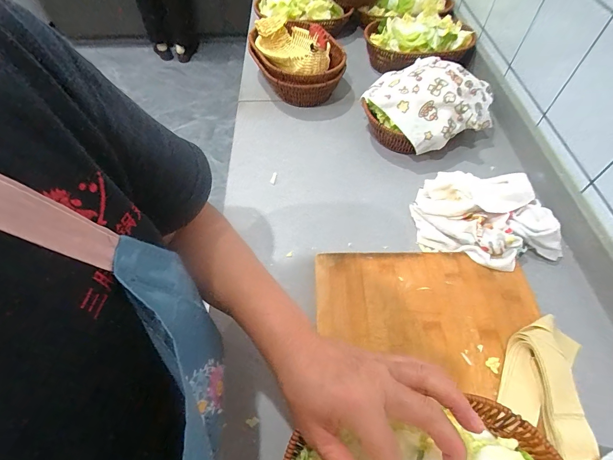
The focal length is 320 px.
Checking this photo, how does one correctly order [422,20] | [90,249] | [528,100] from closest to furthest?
[90,249] → [528,100] → [422,20]

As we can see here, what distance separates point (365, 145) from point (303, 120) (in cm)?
13.7

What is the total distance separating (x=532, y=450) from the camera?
0.286 metres

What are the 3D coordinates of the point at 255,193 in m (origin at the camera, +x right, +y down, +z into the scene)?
(-0.086, -0.061, 0.541)

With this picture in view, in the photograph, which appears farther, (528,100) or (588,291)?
(528,100)

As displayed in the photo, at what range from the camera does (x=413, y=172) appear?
1.855 feet

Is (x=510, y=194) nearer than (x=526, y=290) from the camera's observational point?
No

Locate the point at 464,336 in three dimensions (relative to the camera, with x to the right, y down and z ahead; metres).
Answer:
(0.189, 0.127, 0.388)

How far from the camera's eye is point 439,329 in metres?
0.393

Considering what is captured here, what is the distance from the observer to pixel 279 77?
602mm

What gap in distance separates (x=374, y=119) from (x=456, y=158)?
6.46 inches

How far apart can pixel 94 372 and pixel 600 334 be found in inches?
21.22

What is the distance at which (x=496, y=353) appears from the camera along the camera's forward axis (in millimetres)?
375

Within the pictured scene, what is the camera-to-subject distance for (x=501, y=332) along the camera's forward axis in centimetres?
38.7

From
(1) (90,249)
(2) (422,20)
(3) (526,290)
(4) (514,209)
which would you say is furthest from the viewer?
(2) (422,20)

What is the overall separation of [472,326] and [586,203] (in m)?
0.257

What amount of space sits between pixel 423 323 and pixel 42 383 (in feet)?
1.193

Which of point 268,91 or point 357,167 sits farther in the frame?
point 268,91

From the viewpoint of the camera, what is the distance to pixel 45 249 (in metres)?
0.157

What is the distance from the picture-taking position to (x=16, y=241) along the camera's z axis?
14.7cm

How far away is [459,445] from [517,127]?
20.81 inches

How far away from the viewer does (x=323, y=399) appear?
224mm

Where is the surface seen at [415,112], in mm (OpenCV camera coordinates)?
(177, -191, 527)
